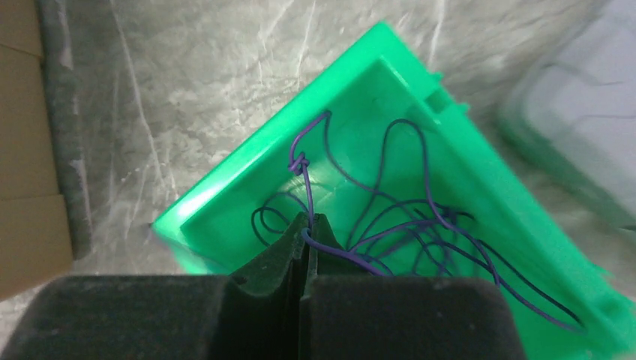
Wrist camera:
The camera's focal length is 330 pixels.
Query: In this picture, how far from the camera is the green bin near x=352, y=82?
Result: 119 mm
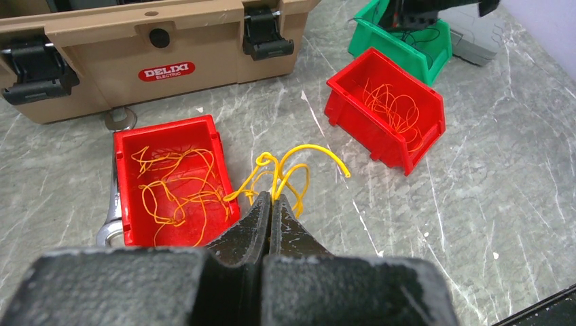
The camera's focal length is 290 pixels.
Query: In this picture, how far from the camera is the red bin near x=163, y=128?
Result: 364 mm
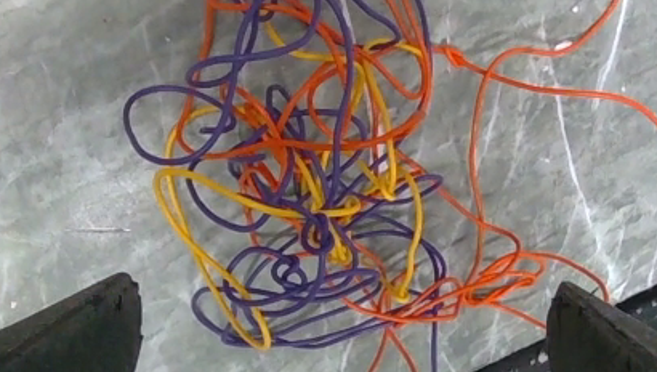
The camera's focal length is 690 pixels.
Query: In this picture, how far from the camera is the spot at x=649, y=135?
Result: 301 mm
